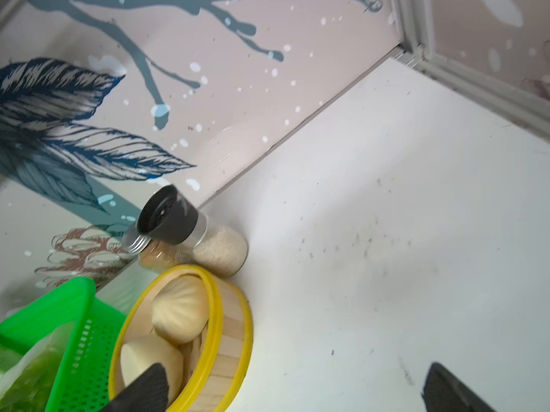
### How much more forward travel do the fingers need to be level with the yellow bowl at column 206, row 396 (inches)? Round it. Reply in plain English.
The along-axis distance from the fingertips to the yellow bowl at column 206, row 396 works out to 4 inches.

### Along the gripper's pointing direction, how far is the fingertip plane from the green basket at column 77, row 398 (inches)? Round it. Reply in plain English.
Counting only the direction the gripper points, the green basket at column 77, row 398 is ahead of the jaw tips by 5 inches.

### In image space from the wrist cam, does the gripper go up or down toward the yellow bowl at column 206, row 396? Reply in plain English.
To line up on the yellow bowl at column 206, row 396, the camera view shows the gripper should go down.

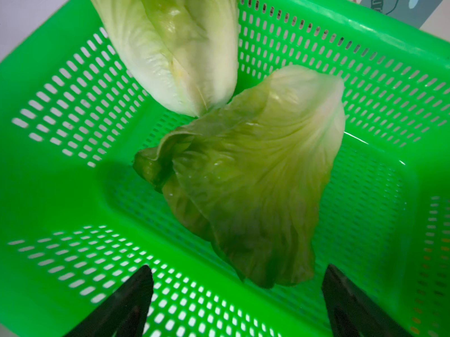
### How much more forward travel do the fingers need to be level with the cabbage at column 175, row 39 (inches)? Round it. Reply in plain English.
The along-axis distance from the fingertips to the cabbage at column 175, row 39 works out to 4 inches.

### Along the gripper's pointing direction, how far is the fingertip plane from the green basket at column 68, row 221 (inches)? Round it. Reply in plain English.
Counting only the direction the gripper points, the green basket at column 68, row 221 is ahead of the jaw tips by 2 inches.

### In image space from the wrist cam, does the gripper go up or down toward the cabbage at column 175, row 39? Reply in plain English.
To line up on the cabbage at column 175, row 39, the camera view shows the gripper should go up.

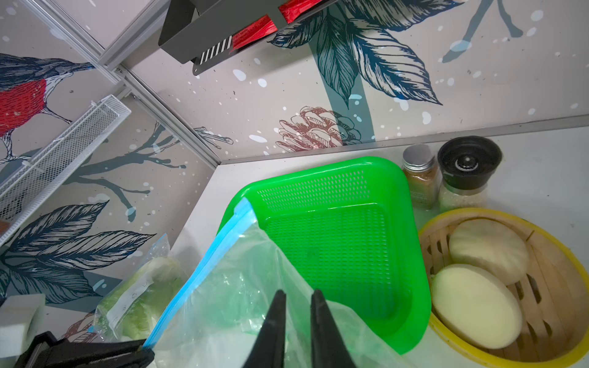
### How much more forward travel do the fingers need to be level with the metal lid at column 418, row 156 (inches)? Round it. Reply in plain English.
The along-axis distance from the fingertips to the metal lid at column 418, row 156 works out to 9 inches.

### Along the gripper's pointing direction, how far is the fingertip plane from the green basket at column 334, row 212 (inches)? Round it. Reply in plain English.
Counting only the direction the gripper points, the green basket at column 334, row 212 is ahead of the jaw tips by 12 inches.

